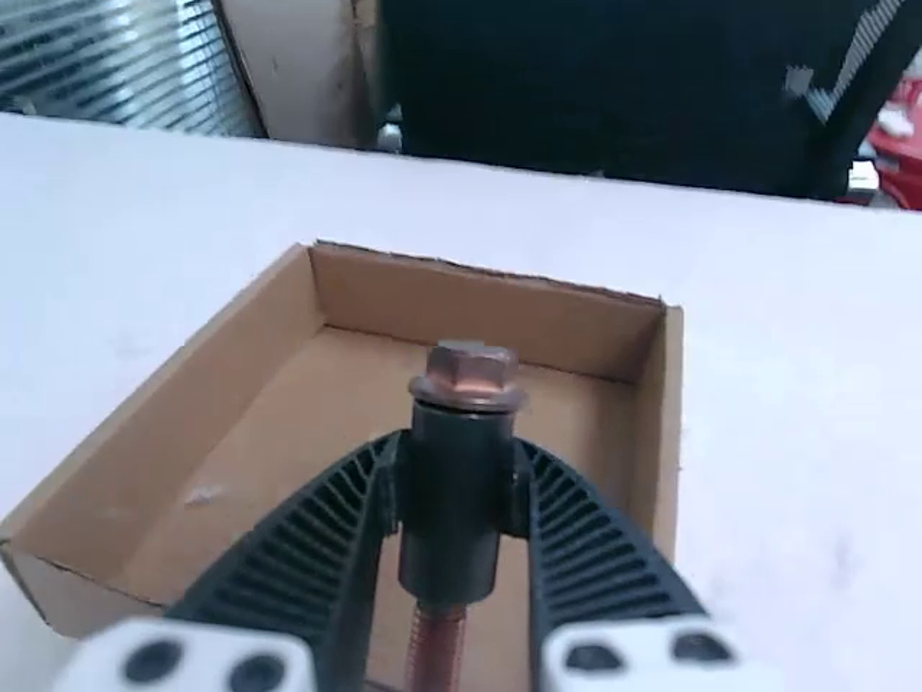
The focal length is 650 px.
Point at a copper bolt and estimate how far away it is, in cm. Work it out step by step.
Location: (464, 376)
Edge pixels: (423, 373), (515, 379)
Size in pixels = √((515 - 423)² + (379 - 373)²) = 92 px
Physical size ≈ 1.7 cm
Distance = focal length · physical size / size in pixels = 650 · 1.7 / 92 = 12.0 cm
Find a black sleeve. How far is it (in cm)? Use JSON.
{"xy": [448, 498], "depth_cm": 11.7}
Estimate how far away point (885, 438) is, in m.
0.241
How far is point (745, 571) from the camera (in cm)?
20.2
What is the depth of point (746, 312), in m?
0.297
